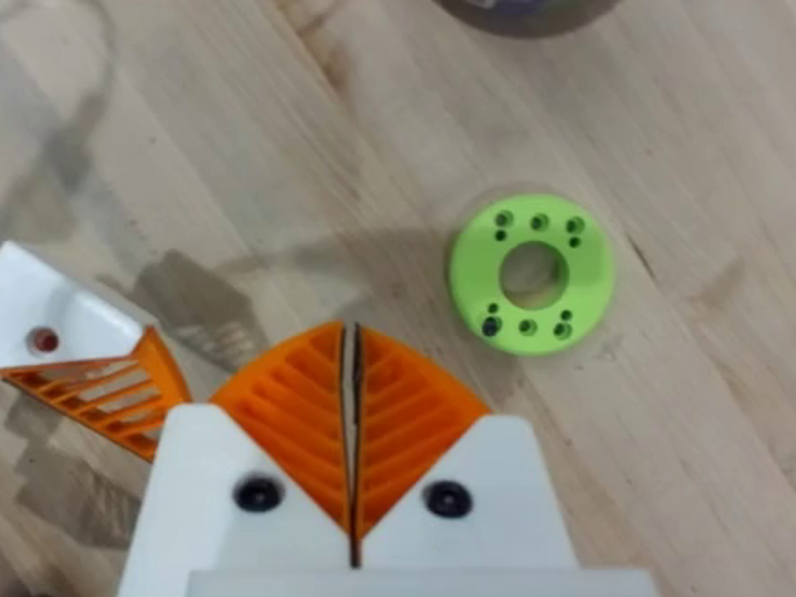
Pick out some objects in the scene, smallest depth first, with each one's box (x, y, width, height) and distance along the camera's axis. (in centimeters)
1. dark round object: [424, 480, 49, 38]; 9.6 cm
2. dark round object: [234, 475, 49, 38]; 9.7 cm
3. green plastic ring: [449, 195, 166, 161]; 36.3 cm

